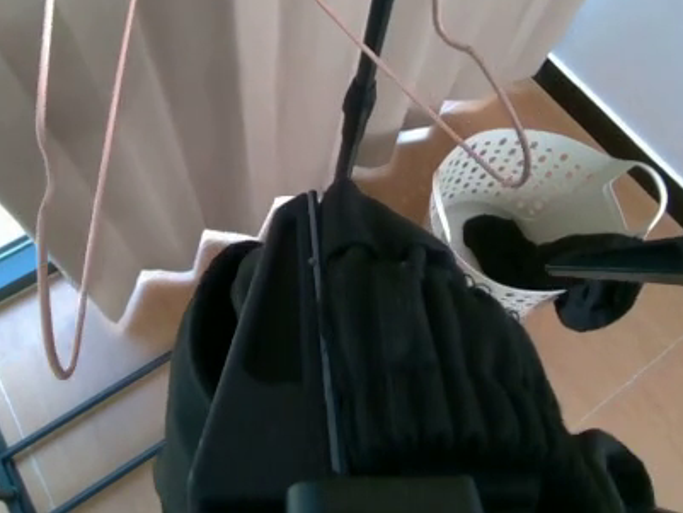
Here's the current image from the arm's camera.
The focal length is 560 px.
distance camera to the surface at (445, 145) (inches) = 62.2
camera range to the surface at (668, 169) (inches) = 60.1
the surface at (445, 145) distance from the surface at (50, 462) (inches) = 49.3
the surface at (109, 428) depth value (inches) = 46.3
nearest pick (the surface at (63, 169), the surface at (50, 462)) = surface at (63, 169)
